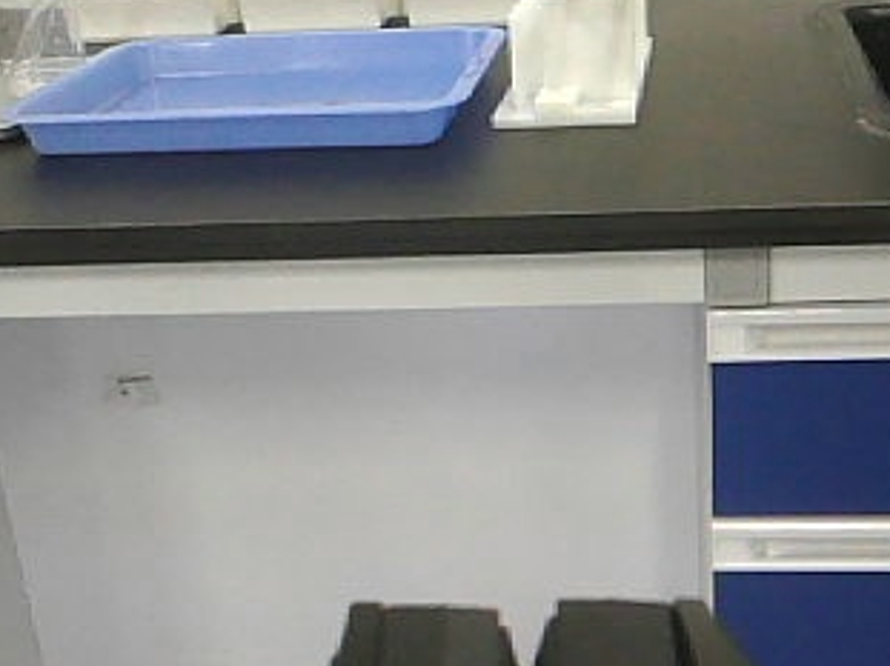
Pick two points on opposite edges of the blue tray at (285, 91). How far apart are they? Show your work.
True size ≈ 32.4 cm
Edges: (20, 101), (475, 84)
Size in pixels = sqrt((475 - 20)^2 + (101 - 84)^2) = 455 px
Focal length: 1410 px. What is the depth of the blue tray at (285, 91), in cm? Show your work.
Distance from the camera = focal length * true size / size in pixels = 1410 * 32.4 / 455 = 100.4 cm
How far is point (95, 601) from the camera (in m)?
1.41
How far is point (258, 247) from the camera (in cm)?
82.6
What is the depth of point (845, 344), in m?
0.83
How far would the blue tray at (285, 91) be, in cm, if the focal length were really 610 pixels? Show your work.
Distance from the camera = focal length * true size / size in pixels = 610 * 32.4 / 455 = 43.4 cm
